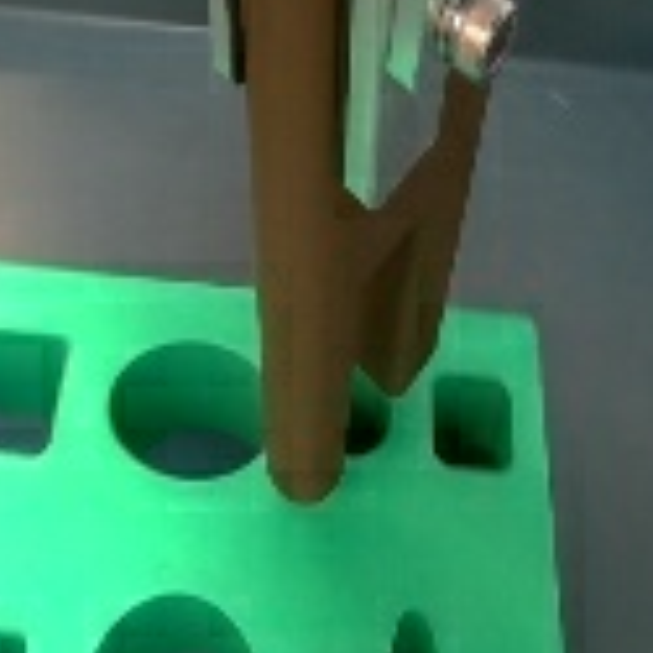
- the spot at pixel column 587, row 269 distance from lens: 14.5 in.
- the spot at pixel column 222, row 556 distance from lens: 10.0 in.
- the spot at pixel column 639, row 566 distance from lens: 12.3 in.
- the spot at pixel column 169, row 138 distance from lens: 15.2 in.
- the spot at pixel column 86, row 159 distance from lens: 14.9 in.
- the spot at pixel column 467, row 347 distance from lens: 11.4 in.
